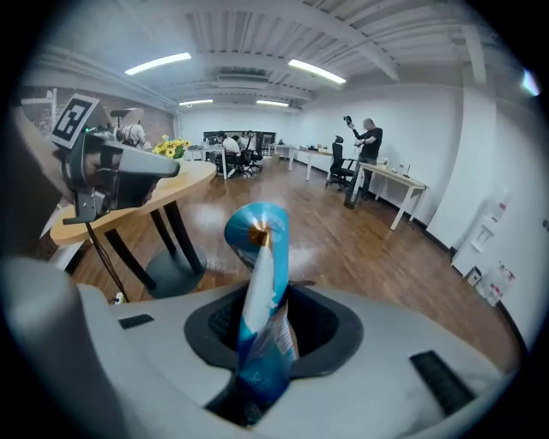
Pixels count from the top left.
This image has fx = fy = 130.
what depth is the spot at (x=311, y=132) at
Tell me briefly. Seen from the camera, the spot at (x=311, y=132) lies at a depth of 166.3in.
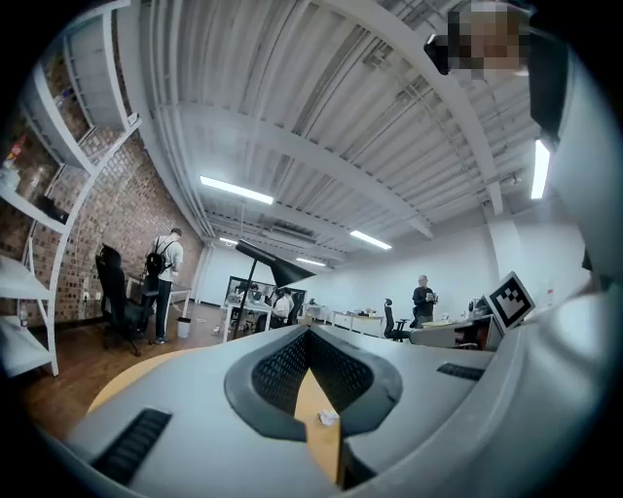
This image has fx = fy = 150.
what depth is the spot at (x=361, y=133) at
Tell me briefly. Seen from the camera, the spot at (x=361, y=133) lies at a depth of 57.7in.
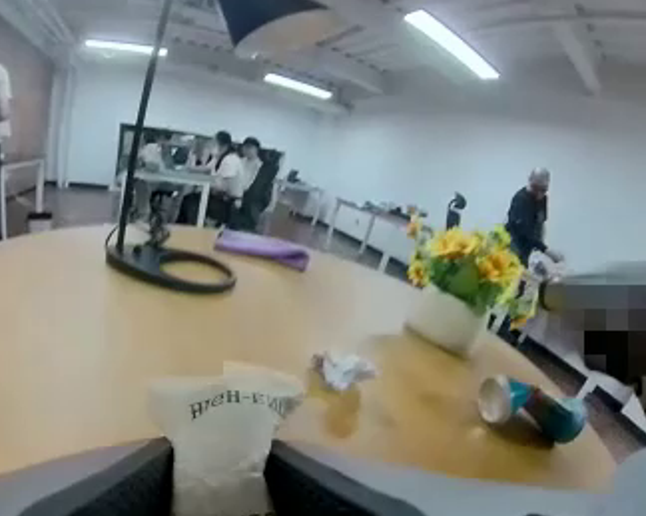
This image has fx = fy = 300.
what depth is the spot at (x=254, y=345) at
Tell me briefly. Seen from the camera, the spot at (x=254, y=345) lies at a depth of 12.8in.
